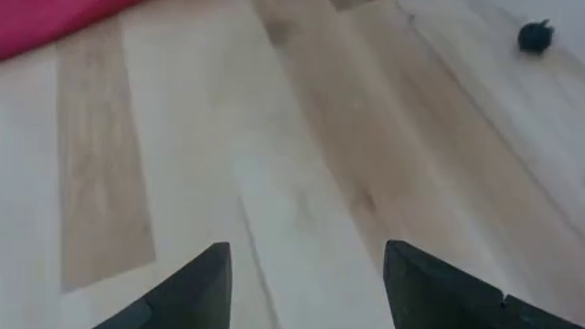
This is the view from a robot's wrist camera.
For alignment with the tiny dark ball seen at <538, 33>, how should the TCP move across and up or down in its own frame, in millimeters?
119 mm right, then 51 mm up
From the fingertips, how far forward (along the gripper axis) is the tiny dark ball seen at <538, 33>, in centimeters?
~12.2 cm
